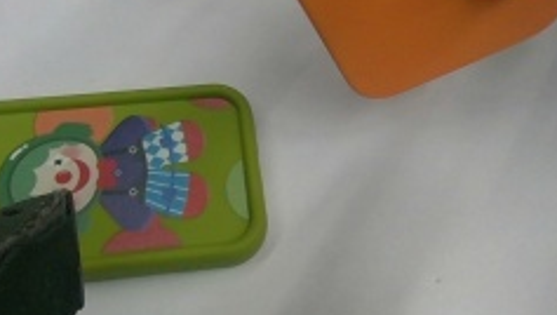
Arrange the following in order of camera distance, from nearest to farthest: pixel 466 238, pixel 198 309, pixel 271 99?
pixel 198 309
pixel 466 238
pixel 271 99

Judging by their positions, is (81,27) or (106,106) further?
(81,27)

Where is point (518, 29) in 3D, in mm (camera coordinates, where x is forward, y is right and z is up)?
(166, 78, 41)

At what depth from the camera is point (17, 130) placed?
19.9 cm

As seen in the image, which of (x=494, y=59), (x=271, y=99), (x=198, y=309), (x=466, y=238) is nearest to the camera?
(x=198, y=309)

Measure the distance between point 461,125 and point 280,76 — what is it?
0.084 m

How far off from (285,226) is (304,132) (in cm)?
4.4

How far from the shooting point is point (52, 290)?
0.251 ft

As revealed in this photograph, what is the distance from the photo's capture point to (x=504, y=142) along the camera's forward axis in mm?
224

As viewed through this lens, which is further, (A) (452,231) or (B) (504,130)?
(B) (504,130)

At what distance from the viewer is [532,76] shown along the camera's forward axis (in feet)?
0.803

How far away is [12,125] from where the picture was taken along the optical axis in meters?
0.200

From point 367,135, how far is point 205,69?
7.9cm

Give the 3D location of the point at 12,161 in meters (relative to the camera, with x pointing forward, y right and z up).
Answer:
(0.192, -0.100, -0.001)

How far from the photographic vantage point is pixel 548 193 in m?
0.213

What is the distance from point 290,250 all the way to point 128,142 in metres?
0.075

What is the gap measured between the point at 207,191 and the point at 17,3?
0.143m

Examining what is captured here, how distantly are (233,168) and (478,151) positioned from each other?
107 mm

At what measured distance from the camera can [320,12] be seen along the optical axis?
149mm

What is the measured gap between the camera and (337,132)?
221 mm

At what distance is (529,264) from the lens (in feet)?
0.644

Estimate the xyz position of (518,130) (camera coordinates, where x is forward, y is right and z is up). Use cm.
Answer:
(22.8, 10.8, 1.2)

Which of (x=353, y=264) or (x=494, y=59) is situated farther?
(x=494, y=59)
